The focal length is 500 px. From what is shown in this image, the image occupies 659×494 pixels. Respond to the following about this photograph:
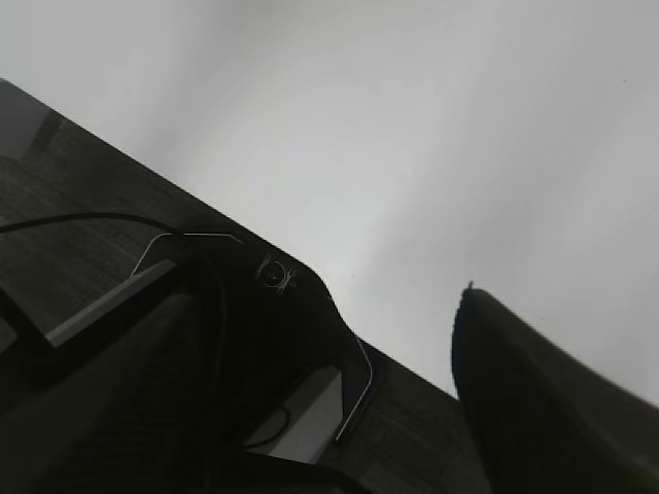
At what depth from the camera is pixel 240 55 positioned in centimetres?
31.4

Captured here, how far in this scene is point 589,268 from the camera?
269mm

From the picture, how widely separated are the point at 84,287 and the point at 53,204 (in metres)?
0.210

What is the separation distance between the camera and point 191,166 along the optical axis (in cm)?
32.3

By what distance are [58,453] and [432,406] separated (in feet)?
3.214

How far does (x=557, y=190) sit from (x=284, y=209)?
0.154 metres

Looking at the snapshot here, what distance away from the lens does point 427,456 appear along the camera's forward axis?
97.4cm

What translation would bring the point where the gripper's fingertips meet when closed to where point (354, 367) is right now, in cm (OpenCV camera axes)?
(3.8, 20.0, 69.5)

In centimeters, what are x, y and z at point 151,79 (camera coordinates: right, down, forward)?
(-11.7, -9.6, 32.9)

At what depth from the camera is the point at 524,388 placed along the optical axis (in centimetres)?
8.4

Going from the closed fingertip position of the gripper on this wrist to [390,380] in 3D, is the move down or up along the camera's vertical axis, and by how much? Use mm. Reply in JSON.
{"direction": "down", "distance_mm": 268}

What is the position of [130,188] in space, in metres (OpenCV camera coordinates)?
(-0.454, -0.089, 1.143)

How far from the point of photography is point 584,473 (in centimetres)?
6.5

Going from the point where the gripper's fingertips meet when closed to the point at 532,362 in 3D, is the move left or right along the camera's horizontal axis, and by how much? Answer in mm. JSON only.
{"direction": "right", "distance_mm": 35}

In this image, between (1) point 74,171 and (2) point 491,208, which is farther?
(1) point 74,171

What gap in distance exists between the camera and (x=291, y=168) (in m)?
0.307

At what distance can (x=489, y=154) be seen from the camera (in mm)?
280

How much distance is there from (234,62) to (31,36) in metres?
0.150

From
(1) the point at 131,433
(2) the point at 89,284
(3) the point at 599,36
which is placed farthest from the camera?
(2) the point at 89,284

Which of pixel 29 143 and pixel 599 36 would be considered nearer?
pixel 599 36

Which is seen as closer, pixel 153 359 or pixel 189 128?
pixel 153 359

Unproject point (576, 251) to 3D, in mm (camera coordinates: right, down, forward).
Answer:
(130, 12, 271)

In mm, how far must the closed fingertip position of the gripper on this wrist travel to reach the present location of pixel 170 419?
39

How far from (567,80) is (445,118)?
65 millimetres

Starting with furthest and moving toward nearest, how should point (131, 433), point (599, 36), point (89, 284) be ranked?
point (89, 284)
point (599, 36)
point (131, 433)

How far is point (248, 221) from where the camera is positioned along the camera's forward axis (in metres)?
0.313

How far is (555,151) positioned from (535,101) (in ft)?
0.096
